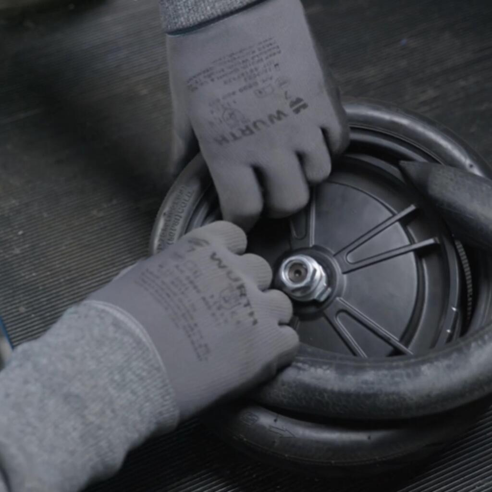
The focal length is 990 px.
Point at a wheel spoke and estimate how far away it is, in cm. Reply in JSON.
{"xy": [384, 255], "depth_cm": 70.6}
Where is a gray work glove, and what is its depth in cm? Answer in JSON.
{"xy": [208, 314], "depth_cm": 60.2}
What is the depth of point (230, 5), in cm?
64.6
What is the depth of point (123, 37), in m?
0.889
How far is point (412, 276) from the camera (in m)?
0.706
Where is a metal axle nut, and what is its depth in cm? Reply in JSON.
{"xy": [303, 279], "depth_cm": 68.5}
